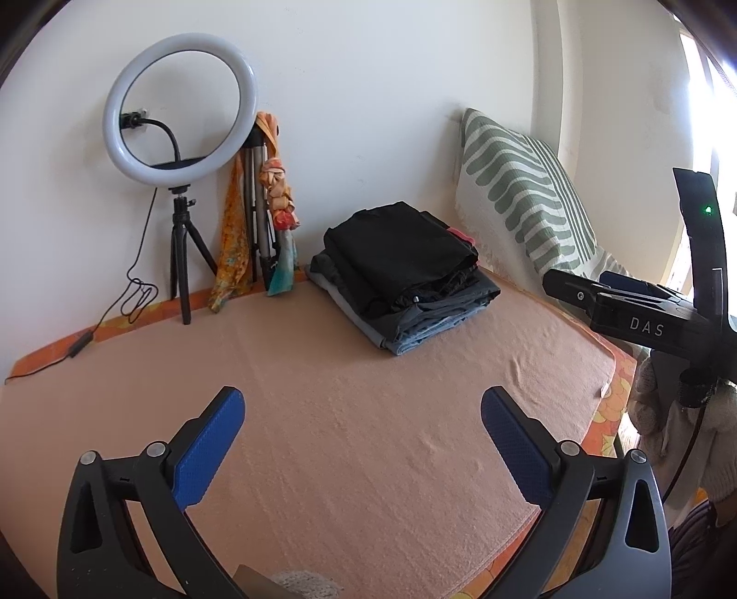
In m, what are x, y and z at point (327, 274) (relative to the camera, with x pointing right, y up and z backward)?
(-0.055, 0.050, -0.427)

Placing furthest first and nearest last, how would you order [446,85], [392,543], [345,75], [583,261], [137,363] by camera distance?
[583,261] > [446,85] > [345,75] > [137,363] > [392,543]

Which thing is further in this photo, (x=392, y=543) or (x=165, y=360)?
(x=165, y=360)

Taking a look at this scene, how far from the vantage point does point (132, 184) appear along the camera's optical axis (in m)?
0.286

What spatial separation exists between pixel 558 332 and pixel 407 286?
29.2cm

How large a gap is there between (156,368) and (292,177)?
36.3 centimetres

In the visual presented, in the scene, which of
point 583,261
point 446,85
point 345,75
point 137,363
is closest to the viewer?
point 137,363

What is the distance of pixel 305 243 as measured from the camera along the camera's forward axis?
0.517 m

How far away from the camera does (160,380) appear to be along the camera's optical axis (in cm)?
27.4

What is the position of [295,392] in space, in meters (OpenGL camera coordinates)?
(-0.073, -0.092, -0.294)

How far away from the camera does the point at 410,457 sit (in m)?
0.243

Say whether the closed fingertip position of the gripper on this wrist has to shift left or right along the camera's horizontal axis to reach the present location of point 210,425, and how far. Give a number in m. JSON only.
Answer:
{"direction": "left", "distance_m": 0.049}

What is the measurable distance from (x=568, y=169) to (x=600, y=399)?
3.600 ft

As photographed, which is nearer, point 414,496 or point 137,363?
point 414,496

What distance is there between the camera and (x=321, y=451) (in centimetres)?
24.0

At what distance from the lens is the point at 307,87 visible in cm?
35.5

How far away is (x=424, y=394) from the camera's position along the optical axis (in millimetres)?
301

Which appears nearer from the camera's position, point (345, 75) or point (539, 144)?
point (345, 75)

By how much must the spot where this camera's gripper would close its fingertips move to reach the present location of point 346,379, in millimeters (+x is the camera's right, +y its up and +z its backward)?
(-20, -47, -185)

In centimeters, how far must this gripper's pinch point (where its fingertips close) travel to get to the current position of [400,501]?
15.9

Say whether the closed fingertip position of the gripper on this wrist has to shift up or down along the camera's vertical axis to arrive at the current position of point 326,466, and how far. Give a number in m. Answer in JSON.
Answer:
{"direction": "down", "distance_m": 0.109}

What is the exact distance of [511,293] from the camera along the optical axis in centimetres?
50.1

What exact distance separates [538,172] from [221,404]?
0.818 metres

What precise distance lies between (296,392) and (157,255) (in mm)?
318

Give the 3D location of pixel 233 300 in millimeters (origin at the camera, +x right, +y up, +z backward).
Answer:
(-211, 12, -428)

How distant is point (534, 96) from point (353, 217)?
88.1 centimetres

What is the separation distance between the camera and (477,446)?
0.248 m
